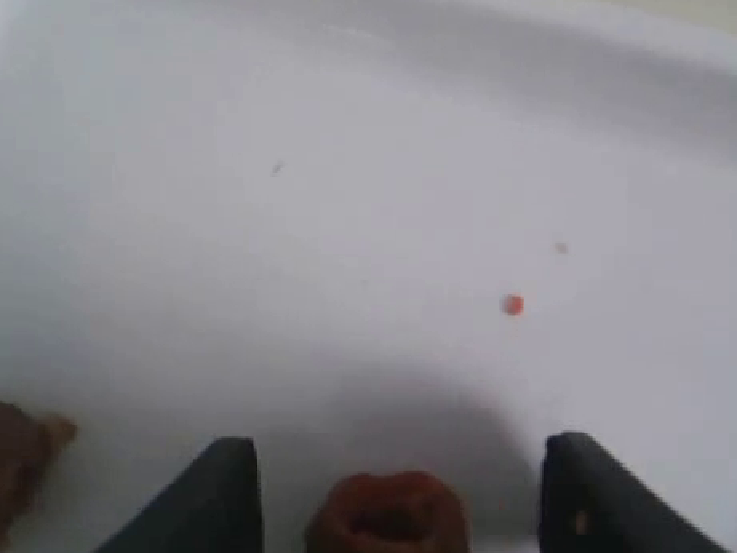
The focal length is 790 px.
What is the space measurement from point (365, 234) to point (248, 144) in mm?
27

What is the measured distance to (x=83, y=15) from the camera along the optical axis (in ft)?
0.50

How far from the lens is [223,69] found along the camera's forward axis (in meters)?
0.15

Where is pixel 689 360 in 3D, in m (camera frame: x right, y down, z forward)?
(0.053, 0.014, 0.129)

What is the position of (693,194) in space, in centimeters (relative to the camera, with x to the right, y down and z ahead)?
(5.5, -1.4, 13.2)

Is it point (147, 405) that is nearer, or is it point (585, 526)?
point (585, 526)

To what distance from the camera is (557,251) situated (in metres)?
0.13

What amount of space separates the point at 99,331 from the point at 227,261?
1.03 inches

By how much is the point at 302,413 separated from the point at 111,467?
0.115 ft

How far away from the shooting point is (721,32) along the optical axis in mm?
136

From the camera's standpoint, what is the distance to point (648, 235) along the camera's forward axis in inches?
5.20

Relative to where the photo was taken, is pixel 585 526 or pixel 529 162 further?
pixel 529 162

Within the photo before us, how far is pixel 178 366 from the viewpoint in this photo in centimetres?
14.0

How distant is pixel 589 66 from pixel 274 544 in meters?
0.10

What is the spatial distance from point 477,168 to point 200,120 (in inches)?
2.02

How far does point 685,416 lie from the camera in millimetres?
128

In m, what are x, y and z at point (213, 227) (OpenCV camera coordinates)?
(-0.028, -0.009, 0.143)

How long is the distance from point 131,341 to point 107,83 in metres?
0.05

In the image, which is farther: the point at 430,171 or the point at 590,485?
the point at 430,171

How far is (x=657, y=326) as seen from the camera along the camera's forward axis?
0.13 metres

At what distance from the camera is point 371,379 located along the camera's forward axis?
0.444ft
